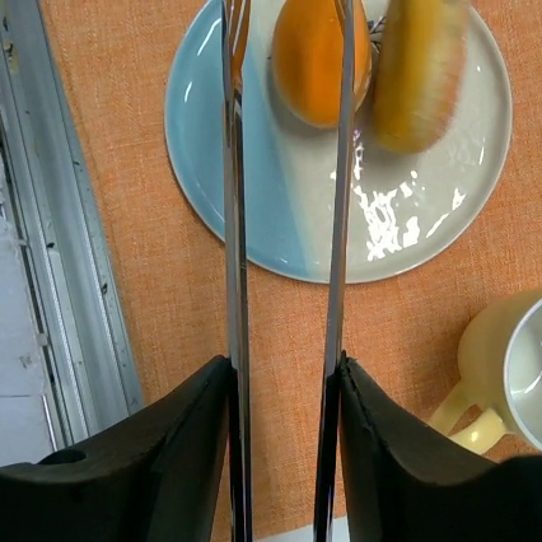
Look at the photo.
aligned with the bagel at pixel 420,64 within 3 cm? Nope
does the gripper's pointing line pass within 3 cm of the roll at pixel 318,57 Yep
How far should I advance the hand so its fingertips are level with the bagel at pixel 420,64 in cm? 16.5
